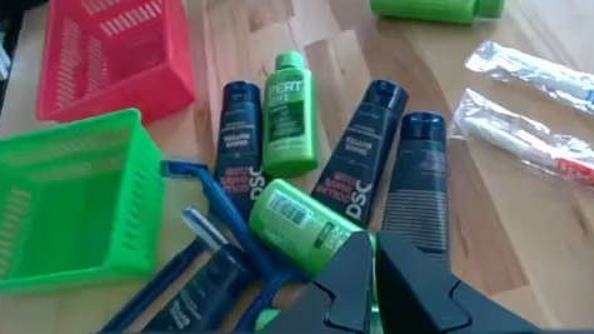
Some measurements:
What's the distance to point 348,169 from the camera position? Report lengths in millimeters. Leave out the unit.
258

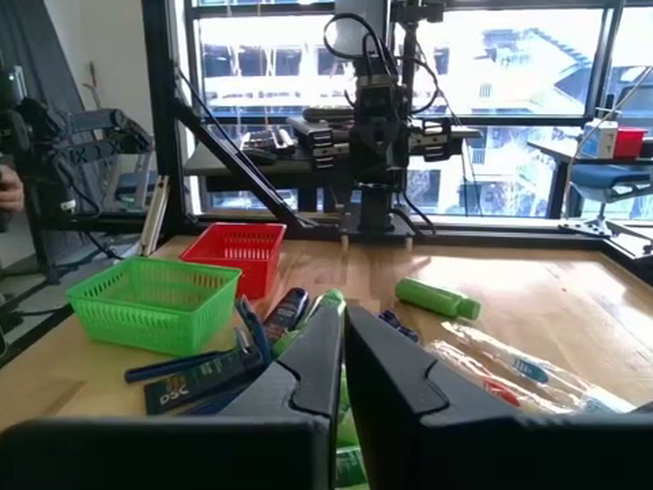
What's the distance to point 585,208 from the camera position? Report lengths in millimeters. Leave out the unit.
3382

